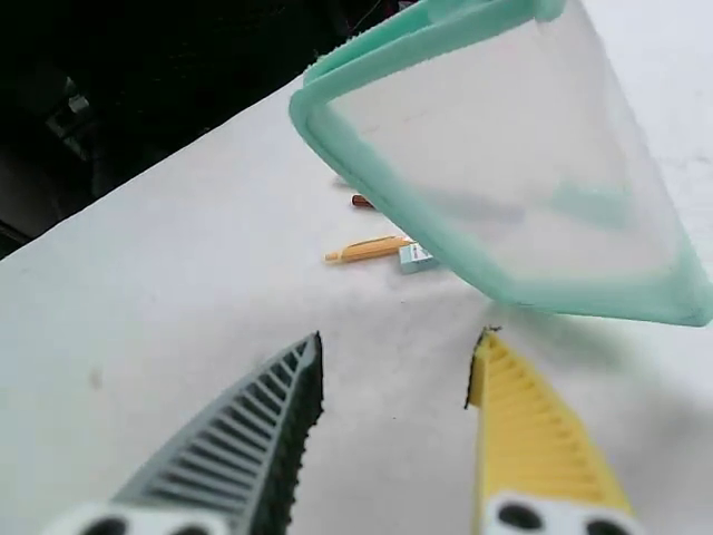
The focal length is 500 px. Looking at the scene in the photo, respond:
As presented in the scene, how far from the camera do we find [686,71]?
437 millimetres

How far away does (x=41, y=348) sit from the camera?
17.68 inches

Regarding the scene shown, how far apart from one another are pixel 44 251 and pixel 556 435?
0.557m

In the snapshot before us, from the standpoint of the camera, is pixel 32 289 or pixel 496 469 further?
pixel 32 289

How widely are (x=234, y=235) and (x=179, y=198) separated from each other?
9.2 centimetres

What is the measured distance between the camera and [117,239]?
19.97 inches

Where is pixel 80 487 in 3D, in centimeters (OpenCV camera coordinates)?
(-19.8, 15.7, 36.2)

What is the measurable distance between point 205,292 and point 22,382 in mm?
172

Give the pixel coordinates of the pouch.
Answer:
[514, 167]

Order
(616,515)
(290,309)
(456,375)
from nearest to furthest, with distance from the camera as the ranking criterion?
(616,515) → (456,375) → (290,309)

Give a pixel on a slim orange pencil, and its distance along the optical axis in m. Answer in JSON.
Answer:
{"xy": [368, 250], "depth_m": 0.408}

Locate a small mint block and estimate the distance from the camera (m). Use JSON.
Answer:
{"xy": [414, 259], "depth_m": 0.385}

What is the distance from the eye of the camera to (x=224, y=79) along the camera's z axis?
0.824 m

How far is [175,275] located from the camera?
460mm

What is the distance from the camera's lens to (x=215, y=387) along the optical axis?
1.258 ft

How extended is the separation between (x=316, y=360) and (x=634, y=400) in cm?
25.3

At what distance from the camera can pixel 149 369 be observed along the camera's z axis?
409mm

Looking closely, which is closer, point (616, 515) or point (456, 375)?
point (616, 515)

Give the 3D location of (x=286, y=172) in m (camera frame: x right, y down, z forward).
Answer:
(-0.069, -0.097, 0.502)

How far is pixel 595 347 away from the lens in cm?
32.3
